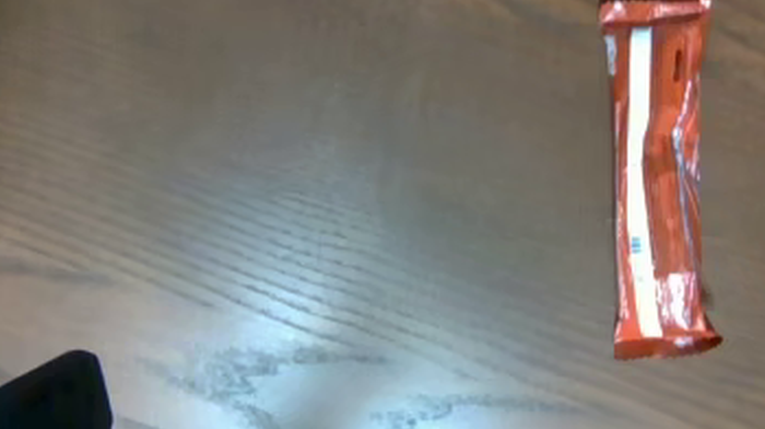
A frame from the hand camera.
[request] 50 centimeters forward along the gripper axis — would that still leave it short of the red wrapper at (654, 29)? Reply YES or NO.
[reply] NO
[request] Is the gripper to the left of the red wrapper in the image? Reply YES or NO.
[reply] YES
